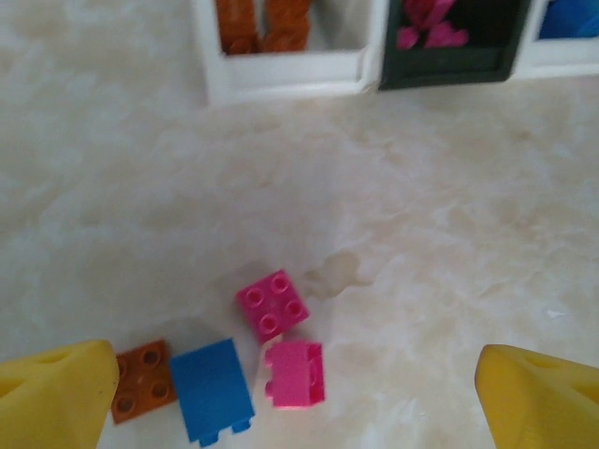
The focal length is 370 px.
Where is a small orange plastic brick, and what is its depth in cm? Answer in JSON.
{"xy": [143, 379], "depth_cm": 17.9}
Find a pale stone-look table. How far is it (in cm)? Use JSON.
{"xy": [469, 234], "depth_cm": 27.0}
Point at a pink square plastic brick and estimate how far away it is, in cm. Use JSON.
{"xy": [273, 304], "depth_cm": 20.5}
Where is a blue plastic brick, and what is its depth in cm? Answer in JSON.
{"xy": [213, 389], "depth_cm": 17.3}
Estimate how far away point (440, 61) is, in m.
0.272
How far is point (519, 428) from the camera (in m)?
0.078
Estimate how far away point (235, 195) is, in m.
0.245
